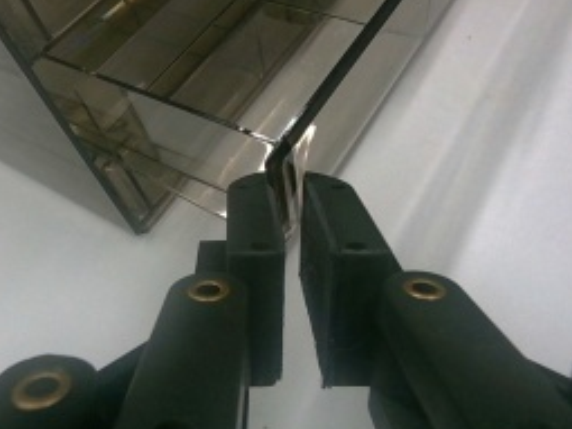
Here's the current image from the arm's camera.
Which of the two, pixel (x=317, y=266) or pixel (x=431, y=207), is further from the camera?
Checking pixel (x=317, y=266) against pixel (x=431, y=207), the farther from the camera turns out to be pixel (x=431, y=207).
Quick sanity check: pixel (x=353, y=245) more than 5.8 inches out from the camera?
no
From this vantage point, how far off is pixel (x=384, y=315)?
From where the picture was taken, pixel (x=384, y=315) is about 3.0 inches away.
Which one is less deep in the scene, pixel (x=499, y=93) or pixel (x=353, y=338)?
Of pixel (x=499, y=93) and pixel (x=353, y=338), the lower depth value goes to pixel (x=353, y=338).
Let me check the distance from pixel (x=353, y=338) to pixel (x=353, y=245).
From pixel (x=353, y=338) to pixel (x=353, y=245) it is 0.6 inches.
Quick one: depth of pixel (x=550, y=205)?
Pixel (x=550, y=205) lies at roughly 6.0 inches from the camera.
